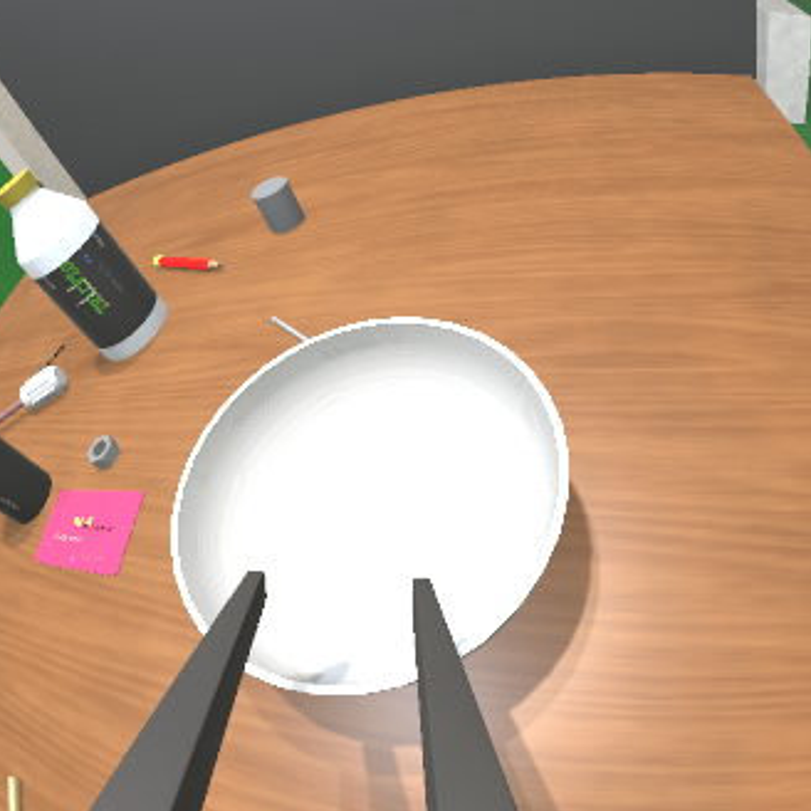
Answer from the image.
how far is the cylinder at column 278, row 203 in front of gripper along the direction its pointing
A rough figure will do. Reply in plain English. For the fingertips to be even with the cylinder at column 278, row 203, the arm must advance 0.29 metres.
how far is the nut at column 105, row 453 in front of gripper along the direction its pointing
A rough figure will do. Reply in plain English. For the fingertips to be even with the nut at column 105, row 453, the arm must advance 0.17 metres.
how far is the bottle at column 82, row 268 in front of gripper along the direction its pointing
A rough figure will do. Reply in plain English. For the fingertips to be even with the bottle at column 82, row 268, the arm must advance 0.21 metres.
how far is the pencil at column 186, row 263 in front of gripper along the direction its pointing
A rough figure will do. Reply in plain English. For the fingertips to be even with the pencil at column 186, row 263, the arm must advance 0.31 metres.
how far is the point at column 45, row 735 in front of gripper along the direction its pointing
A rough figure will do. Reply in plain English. For the fingertips to be even with the point at column 45, row 735, the arm must advance 0.04 metres.
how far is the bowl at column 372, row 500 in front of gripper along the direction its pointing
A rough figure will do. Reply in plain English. For the fingertips to be even with the bowl at column 372, row 500, the arm must advance 0.09 metres.
